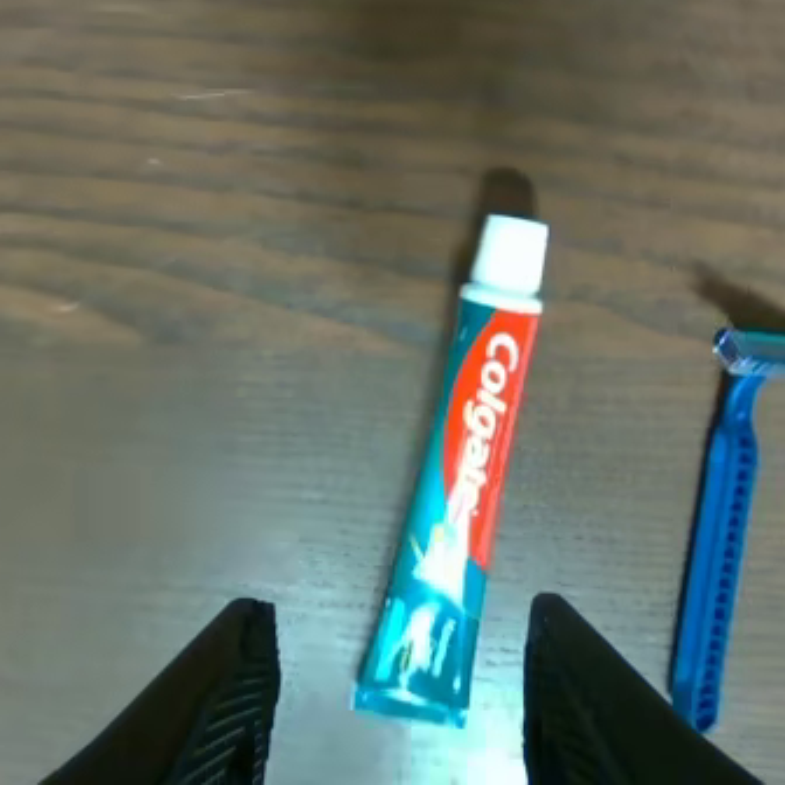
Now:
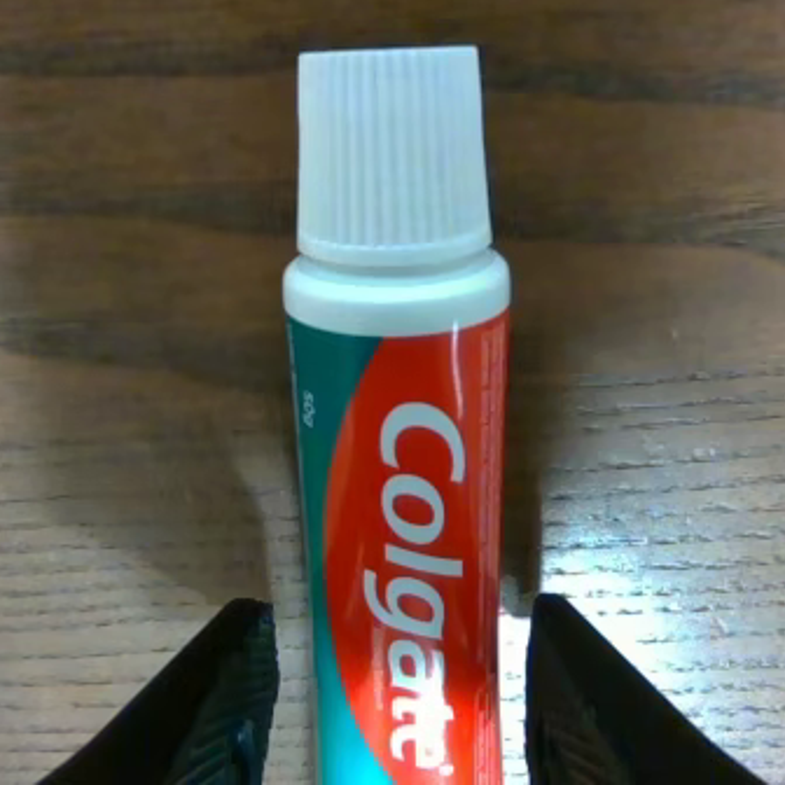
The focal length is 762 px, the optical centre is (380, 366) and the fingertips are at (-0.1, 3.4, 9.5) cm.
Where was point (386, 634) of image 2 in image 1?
[468, 432]
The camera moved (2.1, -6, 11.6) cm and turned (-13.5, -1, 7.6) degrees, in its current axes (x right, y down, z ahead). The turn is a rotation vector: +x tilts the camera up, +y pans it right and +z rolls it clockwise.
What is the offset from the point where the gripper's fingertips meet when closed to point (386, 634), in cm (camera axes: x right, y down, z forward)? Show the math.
Match in image 1: (468, 432)
Lens distortion: small
Without the rotation = (468, 432) rotated by (13.5, 1, -7.6) degrees = (478, 239)
Disparity in y = 239 - 634 = -395 px
Pixels from centre = 239 - 366 = -127 px
Depth = (focal length * move down - pixels from centre * move ahead) / disparity = (762 * (-6) - (-127) * 11.6) / (-395) = (-4572 - (-1473.2)) / (-395) = -3098.8 / (-395) = 7.8 cm
Right of the camera = (x - centre x) * depth / focal length = (386 - 380) * 7.8 / 762 = 0.1 cm
Down from the camera = (y - centre y) * depth / focal length = (634 - 366) * 7.8 / 762 = 2.7 cm
Offset = (right, down, depth) - fingertips = (0.1, 2.7, 7.8) - (-0.1, 3.4, 9.5) = (0.2, -0.7, -1.7) cm
Between the fingers? maybe
